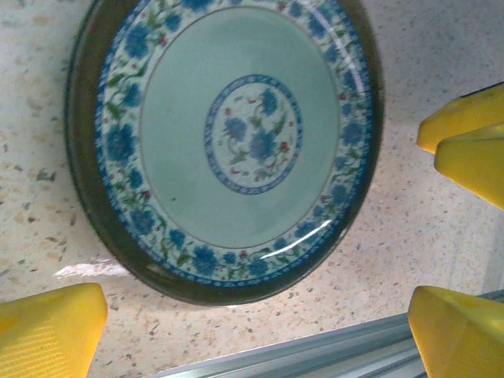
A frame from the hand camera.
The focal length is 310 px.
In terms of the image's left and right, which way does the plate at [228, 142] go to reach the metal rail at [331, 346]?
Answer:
Right.
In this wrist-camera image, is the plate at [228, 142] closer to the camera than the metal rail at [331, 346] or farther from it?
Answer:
Closer.
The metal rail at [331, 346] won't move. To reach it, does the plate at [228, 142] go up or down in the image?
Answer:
Down.
